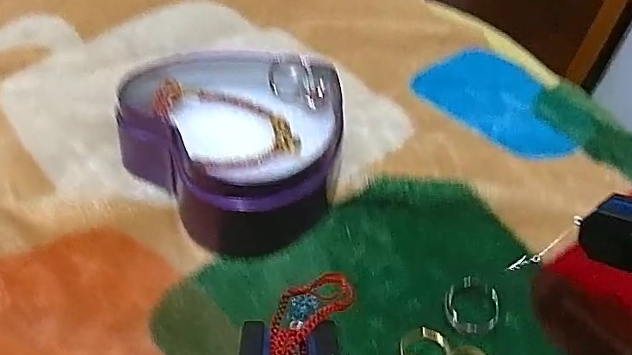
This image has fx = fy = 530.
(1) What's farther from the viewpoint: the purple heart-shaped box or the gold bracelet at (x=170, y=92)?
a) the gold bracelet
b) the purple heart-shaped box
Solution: a
